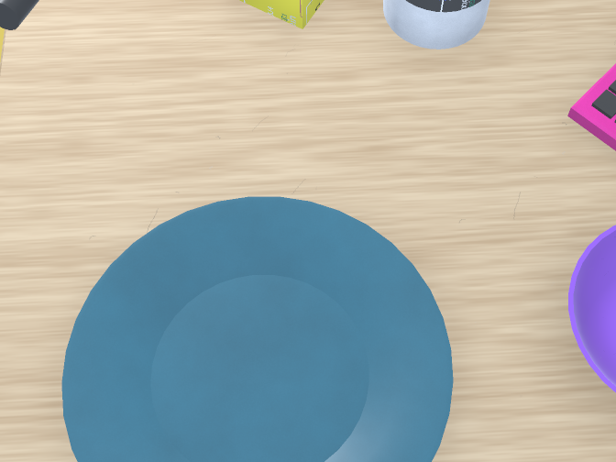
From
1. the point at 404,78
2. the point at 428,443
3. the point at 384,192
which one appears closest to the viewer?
the point at 428,443

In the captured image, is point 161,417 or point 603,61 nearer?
point 161,417

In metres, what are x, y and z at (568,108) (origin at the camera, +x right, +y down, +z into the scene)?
(0.180, -0.085, 0.641)

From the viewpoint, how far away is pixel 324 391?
1.796ft

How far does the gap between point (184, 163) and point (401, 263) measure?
163mm

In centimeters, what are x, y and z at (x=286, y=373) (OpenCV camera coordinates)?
(-1.3, 8.4, 55.3)

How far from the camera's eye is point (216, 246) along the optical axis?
1.914ft

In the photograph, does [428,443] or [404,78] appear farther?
[404,78]

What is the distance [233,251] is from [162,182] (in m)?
0.074

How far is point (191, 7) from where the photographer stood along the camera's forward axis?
0.685m

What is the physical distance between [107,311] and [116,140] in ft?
0.427

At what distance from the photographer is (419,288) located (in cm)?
56.2

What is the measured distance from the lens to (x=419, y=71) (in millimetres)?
657

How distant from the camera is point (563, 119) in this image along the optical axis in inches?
25.07

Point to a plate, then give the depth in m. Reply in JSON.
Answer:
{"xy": [258, 344], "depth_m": 0.561}

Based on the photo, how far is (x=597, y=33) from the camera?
670 millimetres

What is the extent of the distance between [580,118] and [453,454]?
0.807 ft

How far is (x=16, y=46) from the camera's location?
0.670 m
